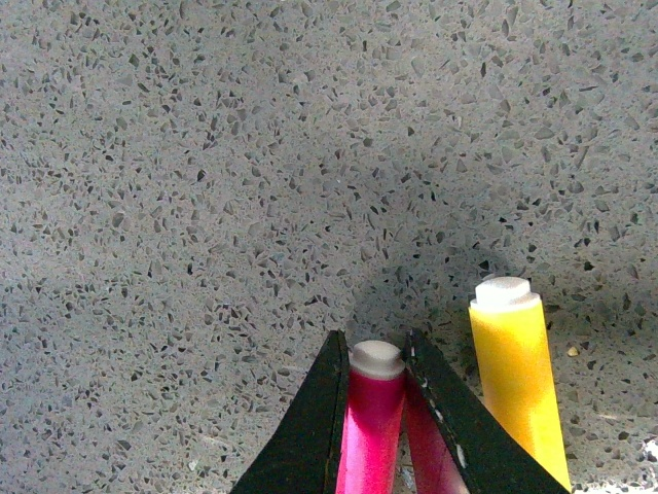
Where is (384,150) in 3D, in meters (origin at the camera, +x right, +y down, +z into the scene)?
(0.014, -0.026, 0.104)

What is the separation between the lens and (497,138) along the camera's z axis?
97mm

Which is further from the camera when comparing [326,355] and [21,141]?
[21,141]

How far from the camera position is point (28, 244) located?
129mm

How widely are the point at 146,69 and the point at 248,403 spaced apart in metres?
0.10

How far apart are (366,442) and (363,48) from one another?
95 mm

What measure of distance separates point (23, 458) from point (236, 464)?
76 mm

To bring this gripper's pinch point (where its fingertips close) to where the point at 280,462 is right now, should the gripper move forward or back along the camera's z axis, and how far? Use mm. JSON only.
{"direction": "back", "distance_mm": 41}

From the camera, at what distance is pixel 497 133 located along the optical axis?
0.319ft

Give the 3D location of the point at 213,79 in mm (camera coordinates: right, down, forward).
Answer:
(-32, -47, 112)

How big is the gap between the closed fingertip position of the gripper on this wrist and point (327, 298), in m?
0.02

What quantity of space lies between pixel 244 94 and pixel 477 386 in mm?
98

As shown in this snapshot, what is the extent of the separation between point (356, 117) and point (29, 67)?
10.1 cm

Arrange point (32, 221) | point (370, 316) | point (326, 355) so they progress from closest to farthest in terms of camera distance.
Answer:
1. point (326, 355)
2. point (370, 316)
3. point (32, 221)

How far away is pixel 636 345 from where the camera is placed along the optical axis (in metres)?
0.09

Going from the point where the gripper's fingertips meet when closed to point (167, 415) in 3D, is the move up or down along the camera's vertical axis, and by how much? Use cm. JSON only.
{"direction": "down", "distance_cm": 2.7}

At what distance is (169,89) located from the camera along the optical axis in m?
0.12

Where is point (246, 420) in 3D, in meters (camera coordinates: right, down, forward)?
(-0.024, 0.048, 0.117)

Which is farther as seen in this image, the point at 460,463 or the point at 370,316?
the point at 370,316

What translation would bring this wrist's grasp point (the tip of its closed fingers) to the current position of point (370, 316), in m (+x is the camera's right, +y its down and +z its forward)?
(0.003, -0.006, 0.007)

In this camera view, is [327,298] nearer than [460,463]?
No

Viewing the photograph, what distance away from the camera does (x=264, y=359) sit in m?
0.11

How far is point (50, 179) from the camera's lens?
126mm

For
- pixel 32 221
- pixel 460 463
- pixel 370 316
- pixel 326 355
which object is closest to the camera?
pixel 460 463

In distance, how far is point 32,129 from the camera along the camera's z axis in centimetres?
12.5

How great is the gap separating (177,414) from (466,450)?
0.09m

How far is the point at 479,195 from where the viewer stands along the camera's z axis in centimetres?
9.9
